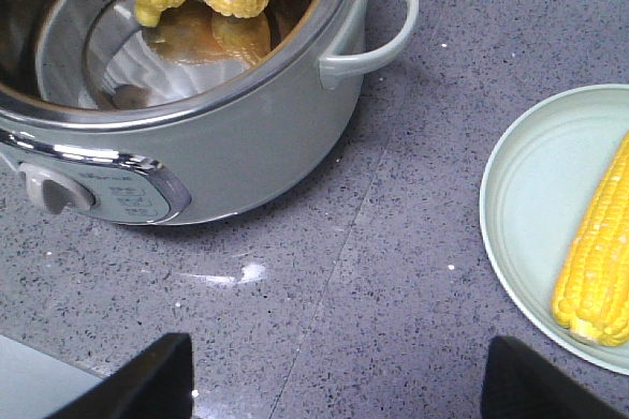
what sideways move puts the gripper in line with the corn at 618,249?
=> 6.2in right
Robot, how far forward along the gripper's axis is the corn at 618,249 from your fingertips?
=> 7.2in
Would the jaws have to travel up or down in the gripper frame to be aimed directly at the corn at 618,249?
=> down
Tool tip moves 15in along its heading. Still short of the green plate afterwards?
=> no
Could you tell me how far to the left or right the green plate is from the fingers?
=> 5.5in right
